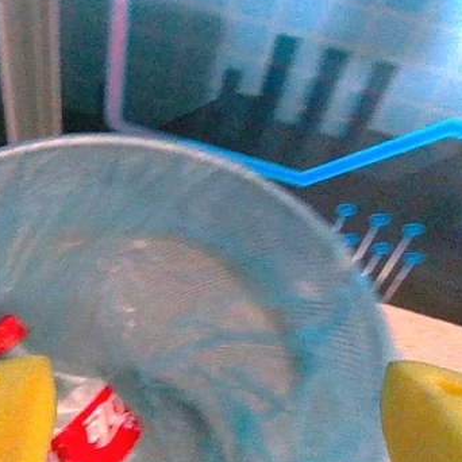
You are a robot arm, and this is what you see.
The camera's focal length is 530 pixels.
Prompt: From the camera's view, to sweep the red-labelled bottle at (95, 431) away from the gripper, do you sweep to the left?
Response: Yes

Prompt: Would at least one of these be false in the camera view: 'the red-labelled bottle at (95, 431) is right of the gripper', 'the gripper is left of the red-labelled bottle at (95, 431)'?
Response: Yes

